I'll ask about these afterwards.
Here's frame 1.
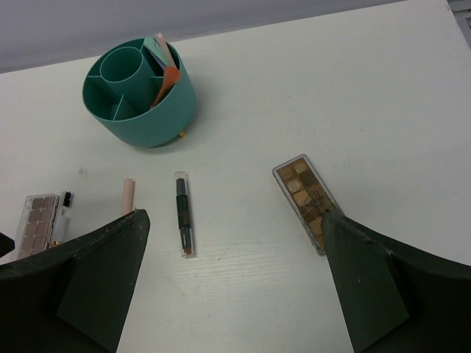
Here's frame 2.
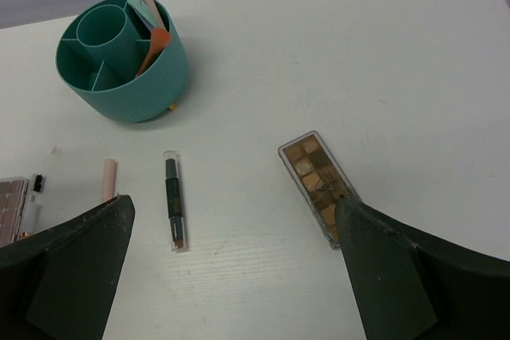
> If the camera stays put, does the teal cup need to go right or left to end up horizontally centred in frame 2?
Right
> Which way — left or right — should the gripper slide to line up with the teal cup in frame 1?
Left
